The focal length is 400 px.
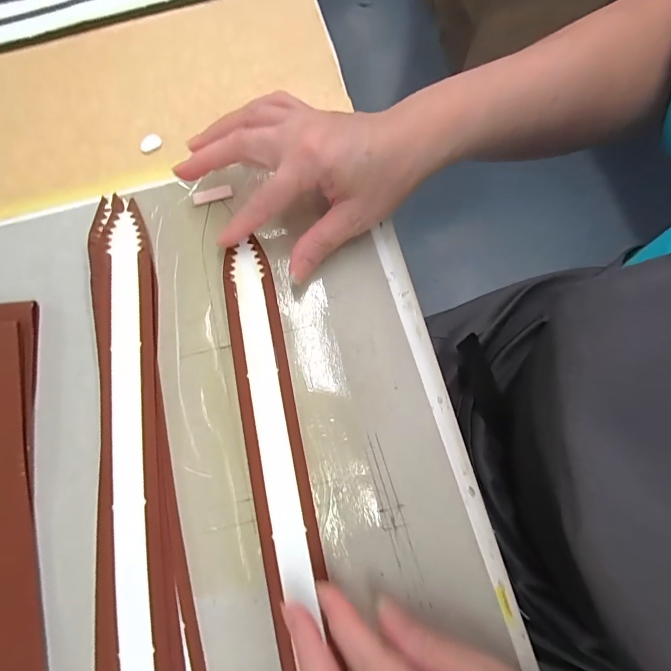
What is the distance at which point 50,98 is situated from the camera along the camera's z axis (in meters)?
0.327

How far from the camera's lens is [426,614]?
0.235 metres

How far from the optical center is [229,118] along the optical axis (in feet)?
0.880

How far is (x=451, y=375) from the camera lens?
0.436 m

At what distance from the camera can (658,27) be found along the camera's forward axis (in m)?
0.259

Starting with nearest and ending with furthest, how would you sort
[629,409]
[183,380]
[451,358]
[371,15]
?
[629,409]
[183,380]
[451,358]
[371,15]

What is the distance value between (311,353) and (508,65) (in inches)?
8.74

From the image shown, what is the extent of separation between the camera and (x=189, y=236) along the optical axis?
29.9cm

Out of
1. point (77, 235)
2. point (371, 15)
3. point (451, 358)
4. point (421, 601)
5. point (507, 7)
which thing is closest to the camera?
point (421, 601)

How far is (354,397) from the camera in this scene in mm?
271

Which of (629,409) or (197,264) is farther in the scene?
(197,264)

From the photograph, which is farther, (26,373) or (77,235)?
(77,235)

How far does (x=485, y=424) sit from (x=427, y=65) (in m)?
1.500

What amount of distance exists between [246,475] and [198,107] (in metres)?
0.290

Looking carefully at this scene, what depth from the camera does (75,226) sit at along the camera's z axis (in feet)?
0.974

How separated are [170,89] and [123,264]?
0.535ft

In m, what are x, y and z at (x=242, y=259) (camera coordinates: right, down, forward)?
(-0.067, -0.054, 0.288)

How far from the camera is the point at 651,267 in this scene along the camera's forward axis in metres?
0.206

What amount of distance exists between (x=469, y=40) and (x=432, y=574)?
1.463 metres

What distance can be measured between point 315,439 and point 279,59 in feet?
1.040

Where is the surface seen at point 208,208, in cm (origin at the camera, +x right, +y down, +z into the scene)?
(-9.7, -9.6, 30.3)

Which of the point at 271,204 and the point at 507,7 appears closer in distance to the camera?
the point at 271,204

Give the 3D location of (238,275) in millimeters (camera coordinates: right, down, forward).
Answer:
(-69, -42, 284)
